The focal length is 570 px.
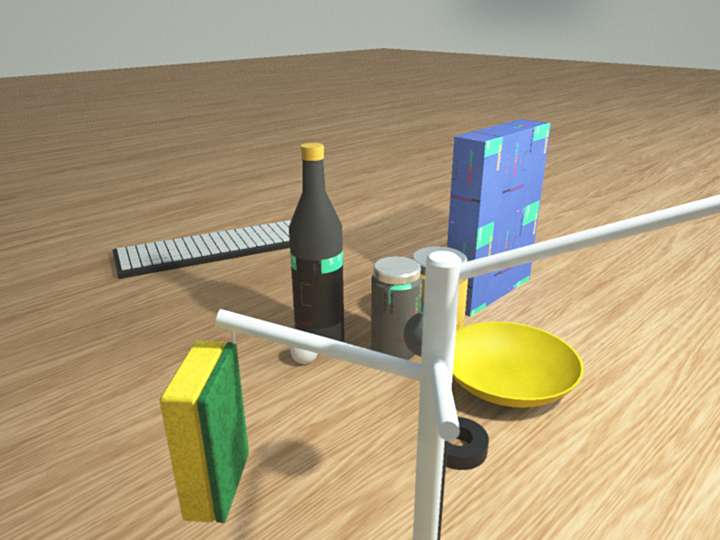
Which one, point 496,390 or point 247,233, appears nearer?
point 496,390

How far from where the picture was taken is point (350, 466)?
638 mm

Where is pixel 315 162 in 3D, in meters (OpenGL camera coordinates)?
(-0.059, 0.142, -0.751)

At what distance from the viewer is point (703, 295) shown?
100.4cm

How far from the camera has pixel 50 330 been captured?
907mm

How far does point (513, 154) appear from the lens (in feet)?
2.898

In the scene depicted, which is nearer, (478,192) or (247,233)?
(478,192)

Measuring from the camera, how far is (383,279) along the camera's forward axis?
77.1 centimetres

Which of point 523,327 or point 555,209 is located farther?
point 555,209

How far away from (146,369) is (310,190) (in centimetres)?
34.8

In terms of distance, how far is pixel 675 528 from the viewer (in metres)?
0.560

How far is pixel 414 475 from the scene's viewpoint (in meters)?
0.626

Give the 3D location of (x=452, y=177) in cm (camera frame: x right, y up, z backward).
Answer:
(14.3, 14.3, -87.6)

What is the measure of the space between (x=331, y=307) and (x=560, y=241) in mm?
543

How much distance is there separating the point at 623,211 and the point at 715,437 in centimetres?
83.8

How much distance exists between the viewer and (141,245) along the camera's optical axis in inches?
46.55

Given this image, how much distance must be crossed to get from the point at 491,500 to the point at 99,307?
0.723 meters
